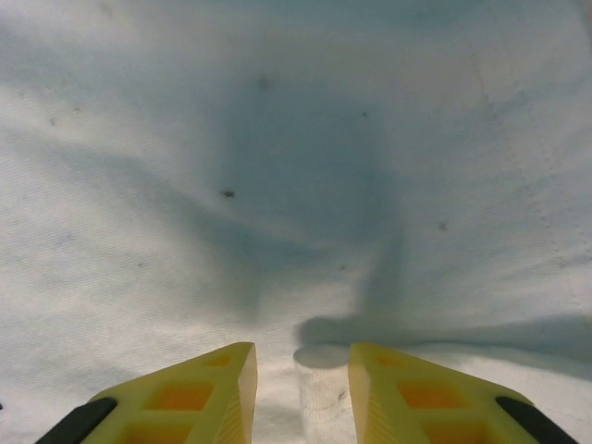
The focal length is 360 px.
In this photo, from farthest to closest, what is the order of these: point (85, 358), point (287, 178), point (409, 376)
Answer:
1. point (85, 358)
2. point (287, 178)
3. point (409, 376)

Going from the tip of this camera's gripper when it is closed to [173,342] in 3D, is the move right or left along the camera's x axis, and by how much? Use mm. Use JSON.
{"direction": "left", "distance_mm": 40}

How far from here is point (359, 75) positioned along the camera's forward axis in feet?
0.273

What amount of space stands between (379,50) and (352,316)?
2.71 inches

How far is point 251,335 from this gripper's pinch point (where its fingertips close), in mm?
21

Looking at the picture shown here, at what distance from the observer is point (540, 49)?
0.078 m

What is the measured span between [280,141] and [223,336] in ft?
0.197

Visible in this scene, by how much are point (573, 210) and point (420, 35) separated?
56 millimetres

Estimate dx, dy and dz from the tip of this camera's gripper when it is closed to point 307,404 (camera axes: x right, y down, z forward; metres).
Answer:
(0.002, 0.022, 0.021)

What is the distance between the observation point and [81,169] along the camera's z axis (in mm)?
97

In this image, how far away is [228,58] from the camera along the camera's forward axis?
8.5cm

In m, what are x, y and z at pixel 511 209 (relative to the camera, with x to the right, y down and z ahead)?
(0.053, -0.004, 0.089)

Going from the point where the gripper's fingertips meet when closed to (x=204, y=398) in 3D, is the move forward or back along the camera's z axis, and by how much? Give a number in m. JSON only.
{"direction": "back", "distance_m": 0.022}

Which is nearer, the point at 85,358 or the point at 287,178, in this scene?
the point at 287,178

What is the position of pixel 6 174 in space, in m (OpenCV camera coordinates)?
(-0.080, -0.014, 0.099)

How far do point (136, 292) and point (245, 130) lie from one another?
5.8 centimetres

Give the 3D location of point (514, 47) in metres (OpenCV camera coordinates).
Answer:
(0.048, -0.039, 0.079)

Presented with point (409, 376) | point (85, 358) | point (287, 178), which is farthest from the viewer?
point (85, 358)

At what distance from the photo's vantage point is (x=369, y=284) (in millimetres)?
99

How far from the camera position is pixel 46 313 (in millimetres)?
112

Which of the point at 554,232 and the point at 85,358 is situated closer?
the point at 554,232

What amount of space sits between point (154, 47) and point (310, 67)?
0.038 meters

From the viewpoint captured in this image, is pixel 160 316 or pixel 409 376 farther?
pixel 160 316

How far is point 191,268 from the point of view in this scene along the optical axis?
103mm

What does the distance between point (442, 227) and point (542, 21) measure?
0.161 feet

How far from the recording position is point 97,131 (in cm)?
9.3

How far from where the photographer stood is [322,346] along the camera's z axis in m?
0.106
